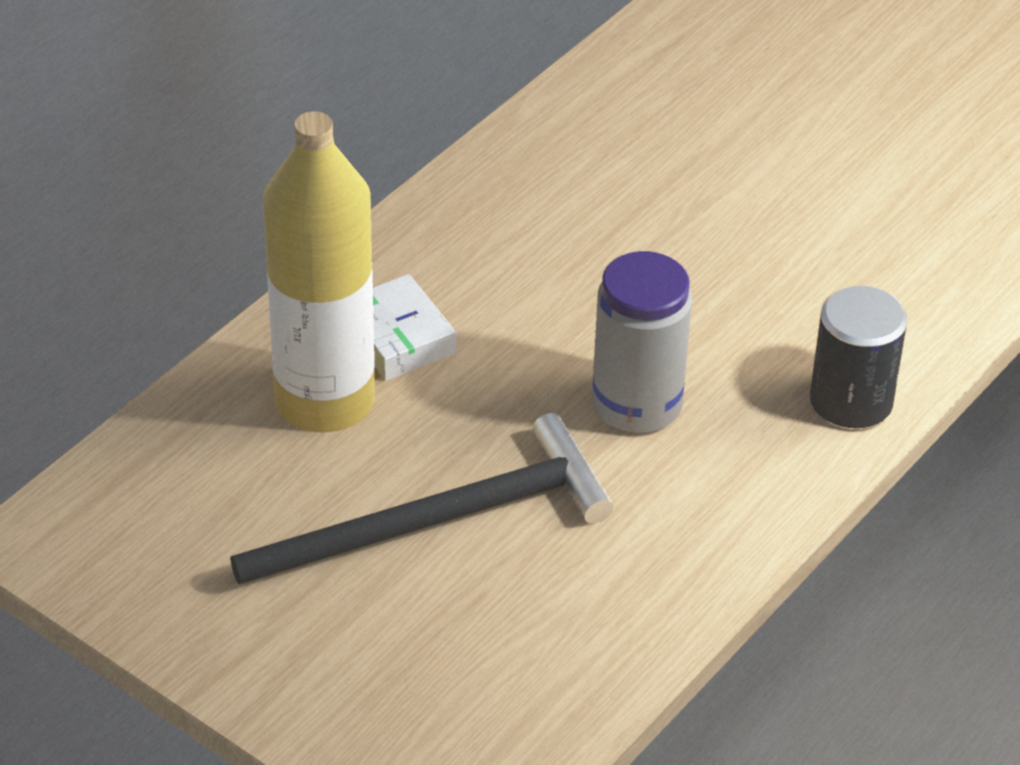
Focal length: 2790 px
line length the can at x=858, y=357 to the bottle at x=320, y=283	0.46 meters.
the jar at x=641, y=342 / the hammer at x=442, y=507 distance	0.22 meters.
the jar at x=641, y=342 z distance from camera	2.34 meters.
